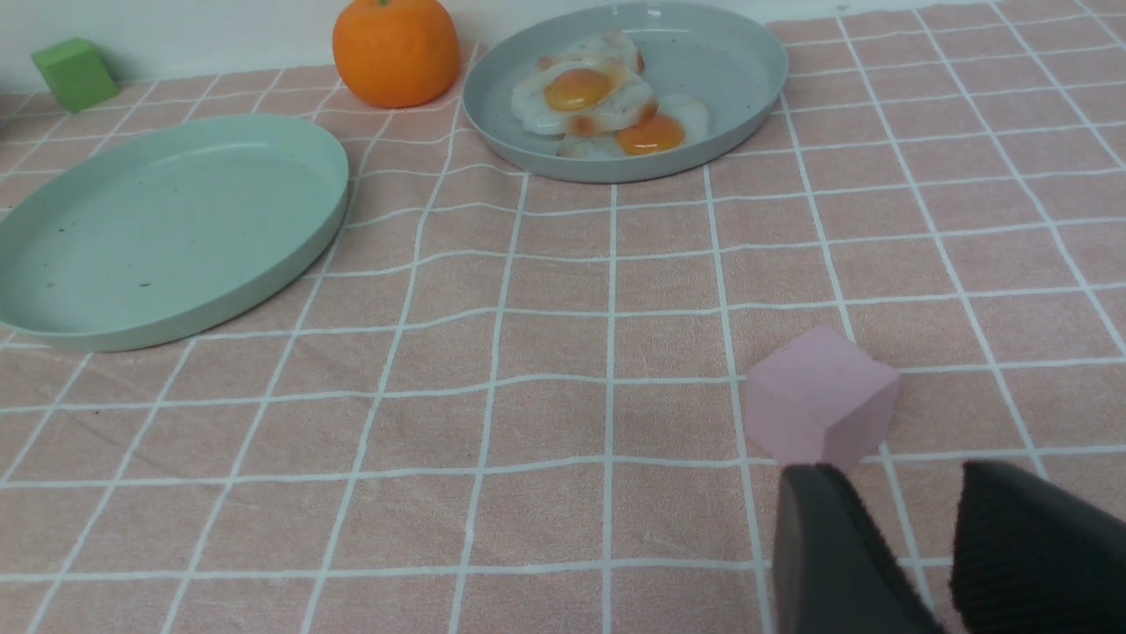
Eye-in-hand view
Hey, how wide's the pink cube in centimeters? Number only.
5.1
